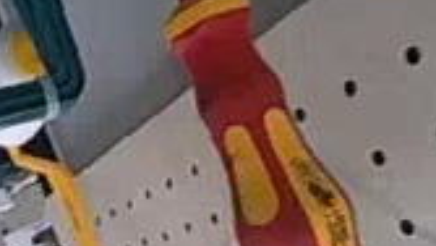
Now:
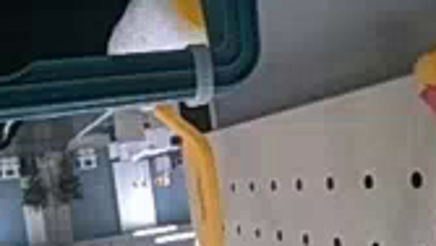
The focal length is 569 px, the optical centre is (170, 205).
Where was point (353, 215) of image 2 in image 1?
[192, 200]
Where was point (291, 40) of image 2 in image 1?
[112, 91]
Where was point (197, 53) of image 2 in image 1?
[43, 82]
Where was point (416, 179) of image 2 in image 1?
hidden
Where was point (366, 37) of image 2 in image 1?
[165, 72]
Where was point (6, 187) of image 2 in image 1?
out of view
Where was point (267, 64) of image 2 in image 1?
[99, 115]
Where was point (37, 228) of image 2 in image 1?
out of view
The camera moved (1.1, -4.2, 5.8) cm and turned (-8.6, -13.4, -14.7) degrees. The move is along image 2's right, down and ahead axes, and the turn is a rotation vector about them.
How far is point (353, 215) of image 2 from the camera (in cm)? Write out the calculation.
Same point in image 1: (192, 200)
Lens distortion: small
Without the rotation = (192, 200) rotated by (8.6, 13.4, 14.7) degrees = (341, 136)
Shift in y = 136 - 215 = -79 px
Pixels from centre = 136 - 205 = -69 px
Depth = (focal length · move down - pixels from centre · move ahead) / shift = (569 · (-4.2) - (-69) · 5.8) / (-79) = (-2389.8 - (-400.2)) / (-79) = -1989.6 / (-79) = 25.2 cm
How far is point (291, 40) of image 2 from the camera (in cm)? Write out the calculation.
Same point in image 1: (112, 91)
Lens distortion: small
Without the rotation = (112, 91) rotated by (8.6, 13.4, 14.7) degrees = (289, 3)
Shift in y = 3 - 40 = -37 px
Pixels from centre = 3 - 205 = -202 px
Depth = (focal length · move down - pixels from centre · move ahead) / shift = (569 · (-4.2) - (-202) · 5.8) / (-37) = (-2389.8 - (-1171.6)) / (-37) = -1218.2 / (-37) = 32.9 cm
